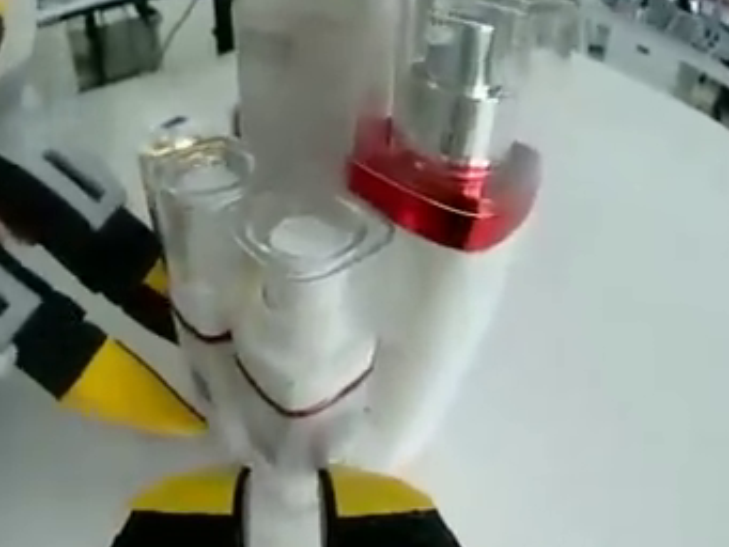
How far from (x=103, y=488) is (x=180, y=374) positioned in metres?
0.065

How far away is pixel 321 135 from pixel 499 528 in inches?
6.15

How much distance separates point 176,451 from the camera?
164mm

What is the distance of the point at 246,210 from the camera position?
0.093 metres

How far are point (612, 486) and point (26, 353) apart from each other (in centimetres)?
23.1

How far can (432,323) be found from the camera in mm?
100

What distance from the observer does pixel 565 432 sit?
0.189 m

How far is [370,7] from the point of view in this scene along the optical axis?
0.086m

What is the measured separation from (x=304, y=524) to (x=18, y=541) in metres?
0.118

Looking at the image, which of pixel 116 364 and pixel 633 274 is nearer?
pixel 116 364

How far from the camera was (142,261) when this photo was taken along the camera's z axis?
14.2 cm

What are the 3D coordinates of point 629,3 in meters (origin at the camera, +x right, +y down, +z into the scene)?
(2.930, -2.749, 3.540)

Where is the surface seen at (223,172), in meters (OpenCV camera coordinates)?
(-0.032, -0.023, 0.098)

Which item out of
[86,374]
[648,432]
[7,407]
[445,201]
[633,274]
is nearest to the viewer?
[445,201]

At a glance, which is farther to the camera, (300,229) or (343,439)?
(343,439)

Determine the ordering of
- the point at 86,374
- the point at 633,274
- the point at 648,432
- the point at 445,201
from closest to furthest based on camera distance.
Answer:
the point at 445,201
the point at 86,374
the point at 648,432
the point at 633,274

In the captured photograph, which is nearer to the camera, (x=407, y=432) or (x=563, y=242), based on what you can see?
(x=407, y=432)

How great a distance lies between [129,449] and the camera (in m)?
0.160

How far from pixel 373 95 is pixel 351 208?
27 mm

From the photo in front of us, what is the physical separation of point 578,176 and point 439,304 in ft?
1.154

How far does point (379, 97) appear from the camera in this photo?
0.318ft

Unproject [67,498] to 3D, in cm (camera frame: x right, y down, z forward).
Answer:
(-11.5, 9.3, 13.7)

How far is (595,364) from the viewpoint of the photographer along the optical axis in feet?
0.725
